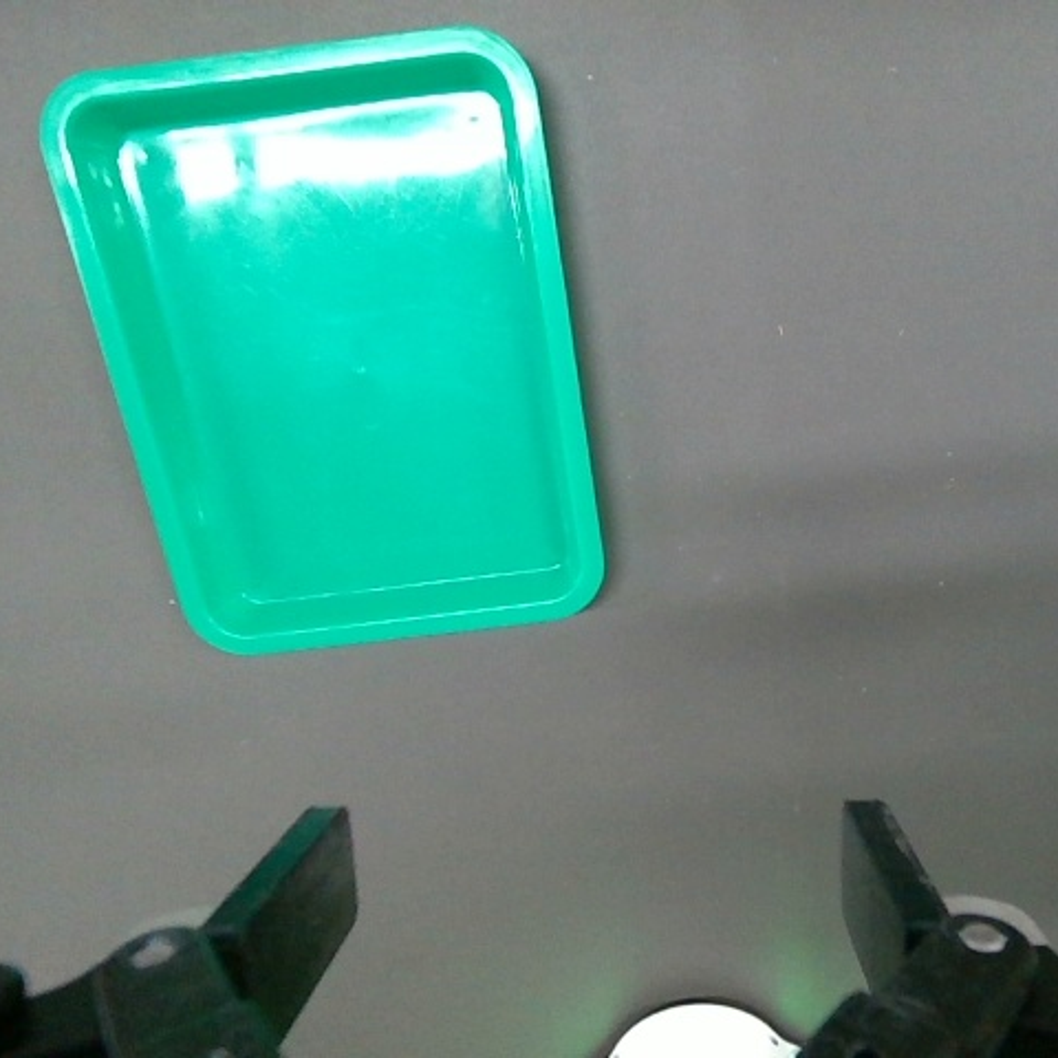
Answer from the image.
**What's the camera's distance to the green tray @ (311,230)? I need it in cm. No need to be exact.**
Approx. 48 cm

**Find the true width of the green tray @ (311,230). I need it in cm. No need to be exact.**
Approx. 26 cm

